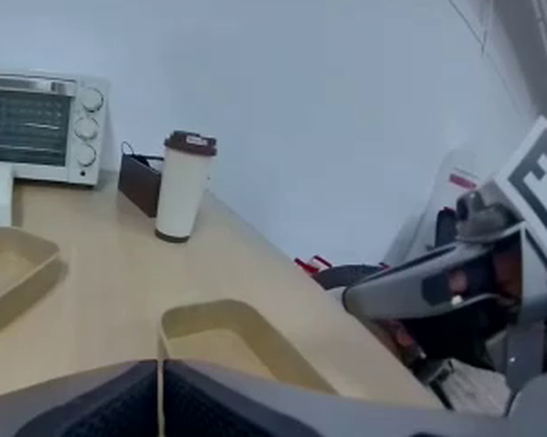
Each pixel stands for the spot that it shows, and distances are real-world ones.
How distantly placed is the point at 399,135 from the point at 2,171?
1650 mm

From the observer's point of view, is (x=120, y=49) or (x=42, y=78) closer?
(x=42, y=78)

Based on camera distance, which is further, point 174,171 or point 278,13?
point 278,13

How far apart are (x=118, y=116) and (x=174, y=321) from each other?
28.30 inches

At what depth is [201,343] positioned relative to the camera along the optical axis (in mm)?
256

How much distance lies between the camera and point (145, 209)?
52.6 centimetres

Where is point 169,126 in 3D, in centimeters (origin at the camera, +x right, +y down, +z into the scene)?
(-31.3, -30.2, 80.3)

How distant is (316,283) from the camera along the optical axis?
0.497 metres

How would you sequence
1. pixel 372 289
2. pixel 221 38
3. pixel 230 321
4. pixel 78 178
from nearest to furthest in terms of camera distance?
pixel 372 289, pixel 230 321, pixel 78 178, pixel 221 38

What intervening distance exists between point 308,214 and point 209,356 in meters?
1.085

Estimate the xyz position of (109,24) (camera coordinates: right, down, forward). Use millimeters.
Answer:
(-412, -576, 587)

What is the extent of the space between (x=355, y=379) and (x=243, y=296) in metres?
0.175

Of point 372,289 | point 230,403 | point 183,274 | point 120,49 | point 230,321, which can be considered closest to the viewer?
point 230,403

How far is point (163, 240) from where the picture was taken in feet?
1.459

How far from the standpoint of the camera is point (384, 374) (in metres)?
0.333

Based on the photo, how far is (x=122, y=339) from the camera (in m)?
0.221

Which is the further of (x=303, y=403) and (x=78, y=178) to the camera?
(x=78, y=178)

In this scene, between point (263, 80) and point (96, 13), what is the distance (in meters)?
0.584

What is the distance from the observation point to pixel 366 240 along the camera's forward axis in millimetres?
1651

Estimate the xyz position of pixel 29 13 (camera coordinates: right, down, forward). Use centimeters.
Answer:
(-59.8, -60.0, 43.9)

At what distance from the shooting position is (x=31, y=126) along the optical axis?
0.407 m

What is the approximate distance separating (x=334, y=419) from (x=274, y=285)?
37.9cm

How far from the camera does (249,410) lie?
0.222 ft
